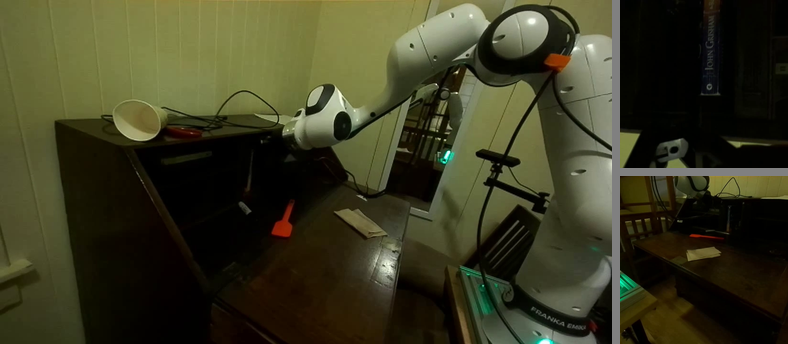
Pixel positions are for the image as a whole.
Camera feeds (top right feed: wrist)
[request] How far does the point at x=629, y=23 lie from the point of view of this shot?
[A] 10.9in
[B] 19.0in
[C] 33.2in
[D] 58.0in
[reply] A
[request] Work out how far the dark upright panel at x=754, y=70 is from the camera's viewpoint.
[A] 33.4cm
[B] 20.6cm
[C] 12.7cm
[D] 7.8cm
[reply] B
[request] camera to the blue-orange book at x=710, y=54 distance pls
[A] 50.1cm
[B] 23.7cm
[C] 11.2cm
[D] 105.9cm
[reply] B
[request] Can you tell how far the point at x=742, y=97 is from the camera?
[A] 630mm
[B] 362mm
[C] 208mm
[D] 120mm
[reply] C
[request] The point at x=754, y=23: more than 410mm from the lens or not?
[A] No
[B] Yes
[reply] A
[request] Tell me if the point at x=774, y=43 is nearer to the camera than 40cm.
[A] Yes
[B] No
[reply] A
